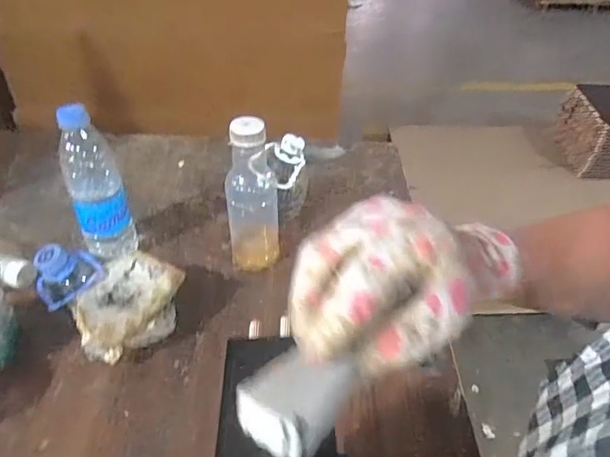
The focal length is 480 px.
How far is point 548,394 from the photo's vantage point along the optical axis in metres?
0.287

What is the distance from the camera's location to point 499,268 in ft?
0.915

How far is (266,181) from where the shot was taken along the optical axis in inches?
25.04

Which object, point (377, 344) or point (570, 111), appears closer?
point (377, 344)

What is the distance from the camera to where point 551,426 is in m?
0.269

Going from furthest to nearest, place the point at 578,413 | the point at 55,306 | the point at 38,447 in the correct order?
the point at 55,306
the point at 38,447
the point at 578,413

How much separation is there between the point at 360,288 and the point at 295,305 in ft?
0.139

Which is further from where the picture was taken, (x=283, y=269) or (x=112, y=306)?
(x=283, y=269)

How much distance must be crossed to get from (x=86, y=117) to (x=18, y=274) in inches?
8.09

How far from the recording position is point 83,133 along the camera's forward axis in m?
0.564

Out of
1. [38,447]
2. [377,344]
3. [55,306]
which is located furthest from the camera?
[55,306]

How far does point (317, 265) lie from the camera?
231 mm

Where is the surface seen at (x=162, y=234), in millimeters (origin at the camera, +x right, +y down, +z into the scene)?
(-202, 8, 694)

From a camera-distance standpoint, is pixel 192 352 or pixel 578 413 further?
pixel 192 352

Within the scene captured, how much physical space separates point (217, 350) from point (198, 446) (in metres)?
0.102

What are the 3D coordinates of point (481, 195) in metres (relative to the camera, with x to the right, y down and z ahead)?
(0.729, -0.138, 1.927)

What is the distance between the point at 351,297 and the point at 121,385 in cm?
40.3

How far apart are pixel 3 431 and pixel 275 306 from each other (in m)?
0.300

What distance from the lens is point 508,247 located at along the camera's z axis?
0.963 ft

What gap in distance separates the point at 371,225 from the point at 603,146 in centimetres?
182.1

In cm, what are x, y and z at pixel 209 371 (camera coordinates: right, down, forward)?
(-10.4, 15.6, 53.0)

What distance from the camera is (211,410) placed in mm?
504

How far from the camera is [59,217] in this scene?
30.21 inches
